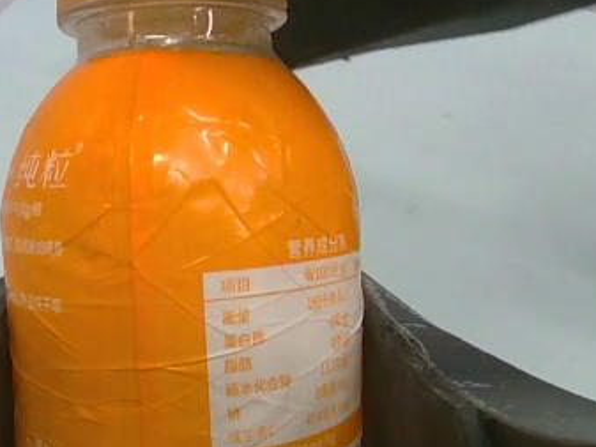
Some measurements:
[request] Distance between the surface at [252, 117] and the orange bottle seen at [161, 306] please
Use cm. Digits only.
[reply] 3.1
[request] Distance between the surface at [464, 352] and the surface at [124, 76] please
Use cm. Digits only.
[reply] 6.4
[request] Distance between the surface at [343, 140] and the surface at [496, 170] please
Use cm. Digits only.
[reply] 12.0
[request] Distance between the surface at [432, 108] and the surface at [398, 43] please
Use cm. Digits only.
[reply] 44.7
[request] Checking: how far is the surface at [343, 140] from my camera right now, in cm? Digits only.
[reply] 58.2
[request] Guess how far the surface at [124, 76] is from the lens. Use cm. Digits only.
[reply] 10.2
